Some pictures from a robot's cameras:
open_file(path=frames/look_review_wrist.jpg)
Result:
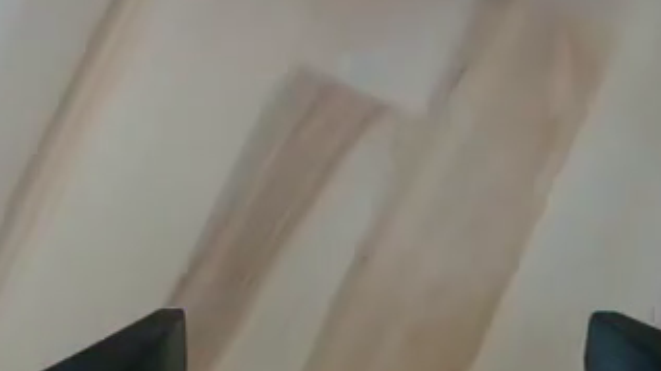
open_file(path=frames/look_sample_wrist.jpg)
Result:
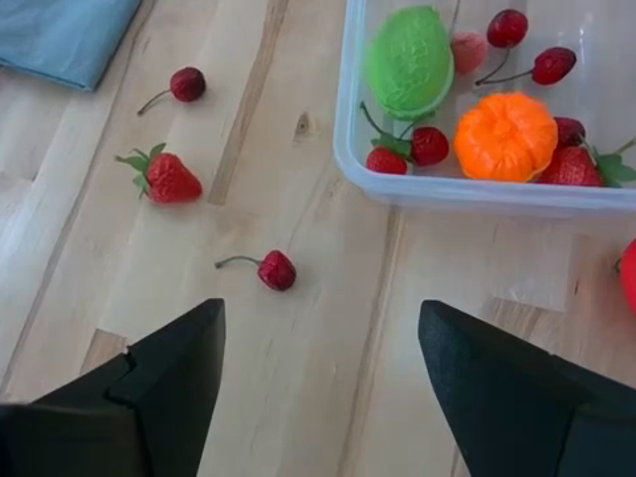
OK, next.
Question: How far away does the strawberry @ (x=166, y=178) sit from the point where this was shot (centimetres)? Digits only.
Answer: 26.0

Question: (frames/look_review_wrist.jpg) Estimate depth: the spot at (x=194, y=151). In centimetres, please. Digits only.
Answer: 20.4

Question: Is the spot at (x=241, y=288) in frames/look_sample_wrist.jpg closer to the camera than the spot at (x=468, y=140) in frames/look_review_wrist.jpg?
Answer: no

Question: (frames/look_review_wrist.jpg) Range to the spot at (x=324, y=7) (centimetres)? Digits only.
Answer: 20.8

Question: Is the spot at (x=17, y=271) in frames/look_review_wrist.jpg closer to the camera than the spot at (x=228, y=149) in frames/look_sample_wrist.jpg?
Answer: yes

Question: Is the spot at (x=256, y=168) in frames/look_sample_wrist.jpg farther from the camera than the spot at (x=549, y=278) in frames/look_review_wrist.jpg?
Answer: yes

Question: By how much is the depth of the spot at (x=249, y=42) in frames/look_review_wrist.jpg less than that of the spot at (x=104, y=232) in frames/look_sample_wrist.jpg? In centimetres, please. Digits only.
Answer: 7.1

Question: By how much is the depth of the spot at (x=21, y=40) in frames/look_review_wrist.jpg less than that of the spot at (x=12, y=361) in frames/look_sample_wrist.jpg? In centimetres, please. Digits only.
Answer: 4.8

